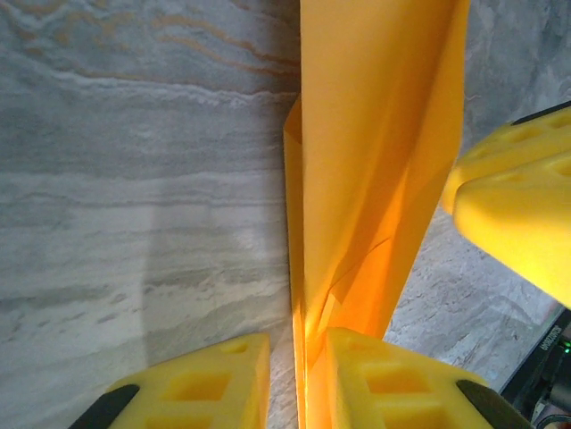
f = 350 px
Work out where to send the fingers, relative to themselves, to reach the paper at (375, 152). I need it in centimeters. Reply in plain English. Move the gripper 2.2 cm to the right, 4.5 cm up and 2.9 cm forward.
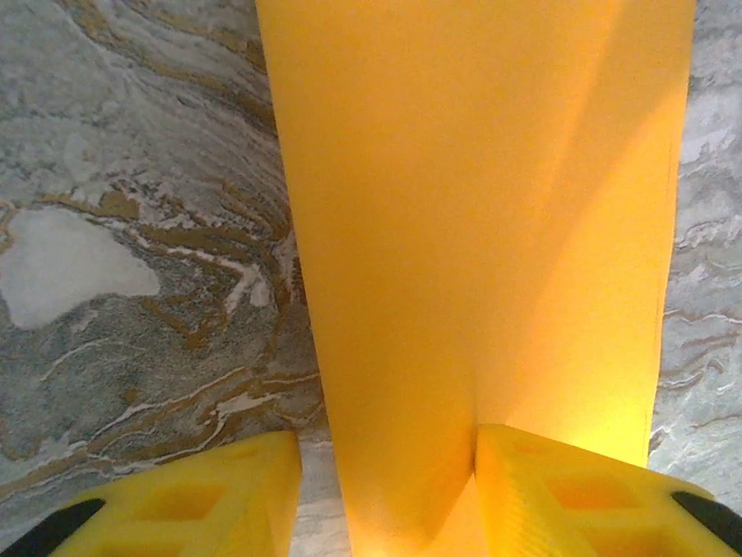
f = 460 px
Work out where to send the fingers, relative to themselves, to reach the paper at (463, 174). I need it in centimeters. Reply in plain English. Move the gripper 1.5 cm to the right, 5.2 cm up and 1.7 cm forward.
